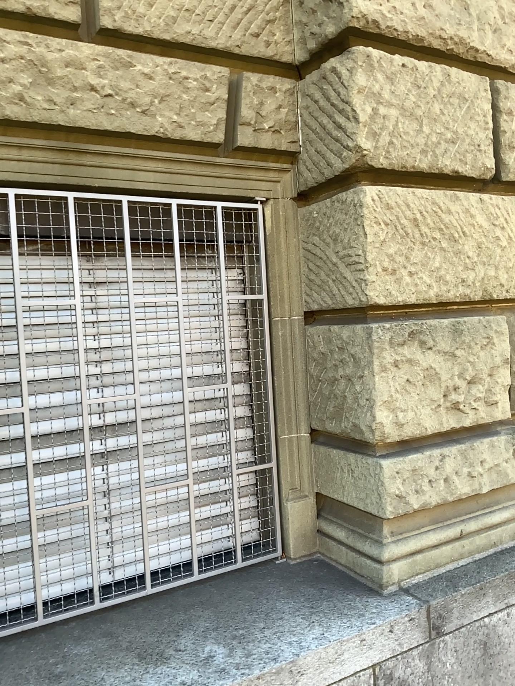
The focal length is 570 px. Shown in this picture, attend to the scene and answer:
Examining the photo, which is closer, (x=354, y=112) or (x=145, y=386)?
(x=354, y=112)

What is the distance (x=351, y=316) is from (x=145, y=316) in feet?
2.72

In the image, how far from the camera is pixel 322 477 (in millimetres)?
2375

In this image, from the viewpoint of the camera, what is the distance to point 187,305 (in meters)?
2.36

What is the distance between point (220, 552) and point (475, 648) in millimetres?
1036

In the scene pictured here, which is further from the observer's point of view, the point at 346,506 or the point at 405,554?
the point at 346,506

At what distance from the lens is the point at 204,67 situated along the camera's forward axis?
2.16m

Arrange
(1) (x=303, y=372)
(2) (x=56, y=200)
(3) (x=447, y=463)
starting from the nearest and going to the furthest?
1. (2) (x=56, y=200)
2. (3) (x=447, y=463)
3. (1) (x=303, y=372)

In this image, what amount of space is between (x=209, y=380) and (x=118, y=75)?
1.22 m

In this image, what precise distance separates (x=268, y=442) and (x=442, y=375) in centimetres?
80

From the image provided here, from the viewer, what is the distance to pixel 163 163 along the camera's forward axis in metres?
2.15

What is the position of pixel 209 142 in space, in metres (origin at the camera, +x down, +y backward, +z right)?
(-0.75, -2.20, -0.18)

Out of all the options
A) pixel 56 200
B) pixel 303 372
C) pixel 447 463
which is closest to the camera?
pixel 56 200

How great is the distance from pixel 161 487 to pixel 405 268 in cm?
131

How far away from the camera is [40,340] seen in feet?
6.78

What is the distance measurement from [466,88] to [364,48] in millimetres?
494

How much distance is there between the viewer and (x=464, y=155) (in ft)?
7.60

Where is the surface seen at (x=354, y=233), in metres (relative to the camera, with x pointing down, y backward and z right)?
(-0.38, -2.12, 0.37)

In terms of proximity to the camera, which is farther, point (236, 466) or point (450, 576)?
point (236, 466)

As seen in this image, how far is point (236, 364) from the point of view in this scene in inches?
95.4

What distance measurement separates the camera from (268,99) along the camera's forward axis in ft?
7.48

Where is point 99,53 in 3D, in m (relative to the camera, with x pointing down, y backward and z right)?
(-0.97, -1.96, -0.54)

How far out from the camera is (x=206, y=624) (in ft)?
6.29
